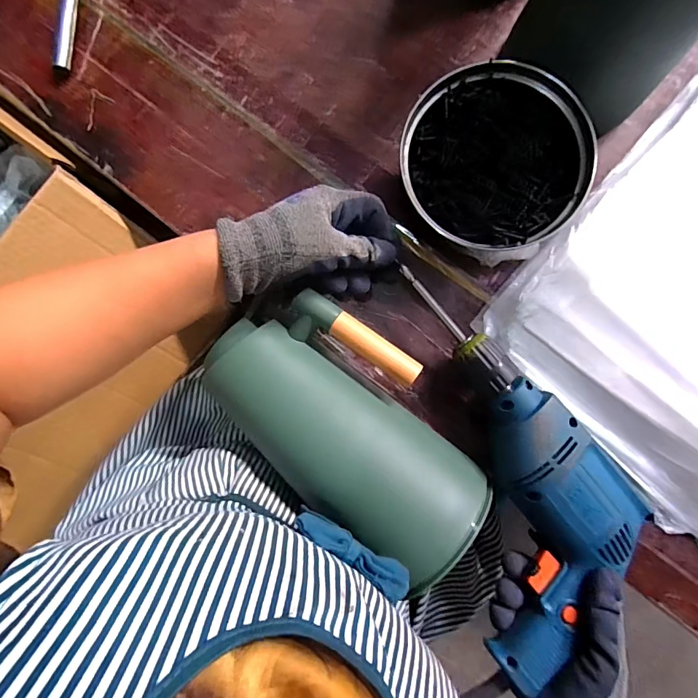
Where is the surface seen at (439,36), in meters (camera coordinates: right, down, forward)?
(0.088, -0.303, 0.409)

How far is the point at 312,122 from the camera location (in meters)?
0.404

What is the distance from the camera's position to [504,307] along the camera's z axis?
1.248 feet

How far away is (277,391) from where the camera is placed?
344 mm

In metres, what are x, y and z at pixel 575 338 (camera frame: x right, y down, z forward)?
(0.193, -0.009, 0.359)

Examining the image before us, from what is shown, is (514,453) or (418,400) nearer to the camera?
(514,453)

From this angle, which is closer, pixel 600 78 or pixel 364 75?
pixel 600 78

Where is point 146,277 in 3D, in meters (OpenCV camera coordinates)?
(-0.131, -0.046, 0.272)

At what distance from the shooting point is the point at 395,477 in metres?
0.331

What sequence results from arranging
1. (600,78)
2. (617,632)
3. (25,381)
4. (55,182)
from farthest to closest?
(55,182), (600,78), (617,632), (25,381)

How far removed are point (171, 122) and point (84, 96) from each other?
0.300ft

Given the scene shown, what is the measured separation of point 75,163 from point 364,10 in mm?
320

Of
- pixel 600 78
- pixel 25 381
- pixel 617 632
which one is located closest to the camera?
pixel 25 381

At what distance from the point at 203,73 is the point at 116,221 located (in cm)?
16.8

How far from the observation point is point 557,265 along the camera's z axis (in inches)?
14.24

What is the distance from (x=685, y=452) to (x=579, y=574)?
13.9cm

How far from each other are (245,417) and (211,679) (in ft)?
0.700

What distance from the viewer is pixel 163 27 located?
412 millimetres

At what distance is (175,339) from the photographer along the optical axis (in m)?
0.479

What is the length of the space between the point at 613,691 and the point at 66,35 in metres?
0.714

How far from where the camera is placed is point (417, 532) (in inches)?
12.63

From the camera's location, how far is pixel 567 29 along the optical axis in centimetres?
34.9

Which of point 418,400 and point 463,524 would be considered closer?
point 463,524
